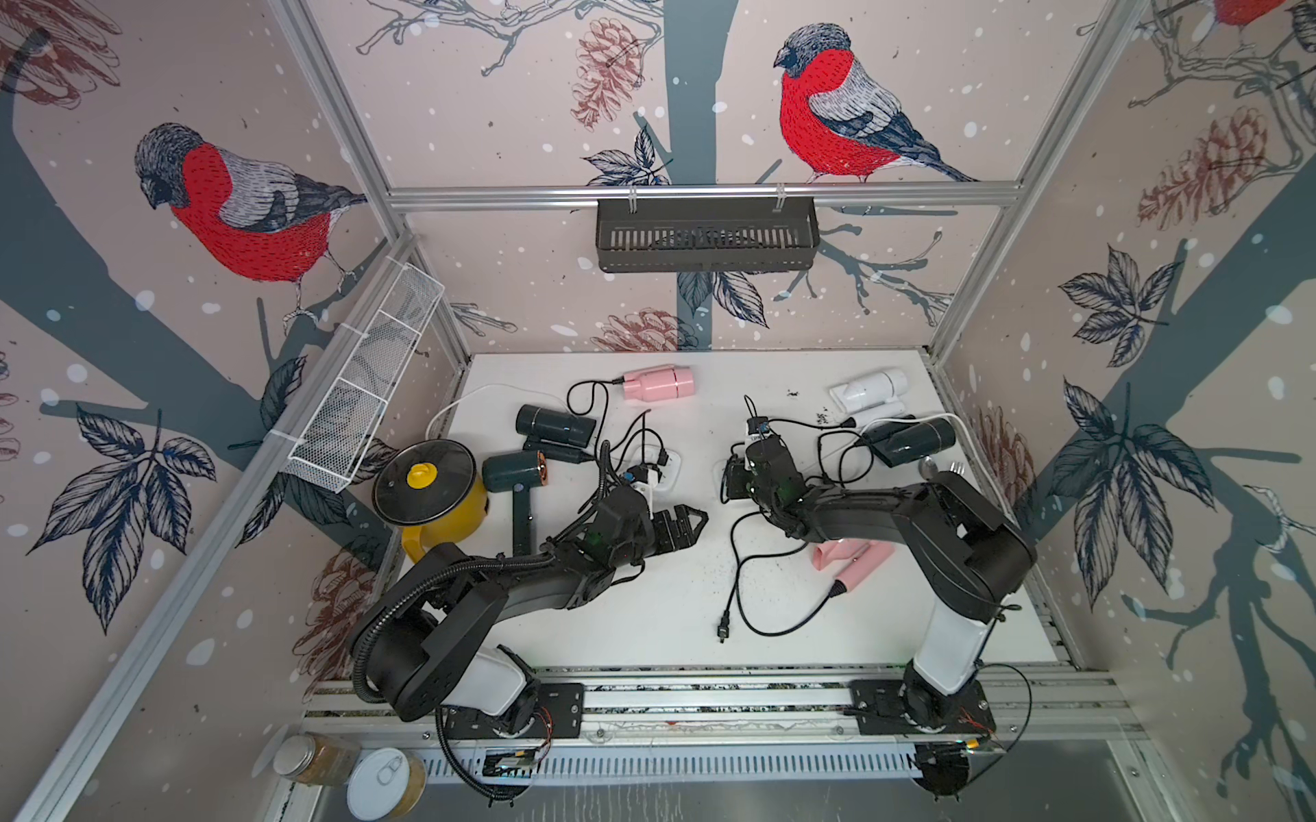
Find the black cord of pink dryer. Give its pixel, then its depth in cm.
(616, 381), 114.4 cm
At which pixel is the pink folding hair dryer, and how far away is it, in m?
(660, 382), 1.098 m
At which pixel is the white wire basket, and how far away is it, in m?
(330, 449), 0.734 m
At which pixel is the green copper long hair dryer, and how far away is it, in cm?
(518, 472), 94.4 cm
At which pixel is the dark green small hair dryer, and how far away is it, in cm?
(562, 438), 103.6 cm
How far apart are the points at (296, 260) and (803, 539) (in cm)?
87.3
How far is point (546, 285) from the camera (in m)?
1.123
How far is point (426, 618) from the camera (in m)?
0.487
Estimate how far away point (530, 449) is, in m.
1.030
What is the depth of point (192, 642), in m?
0.596
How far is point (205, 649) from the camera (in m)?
0.601
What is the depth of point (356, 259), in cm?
91.5
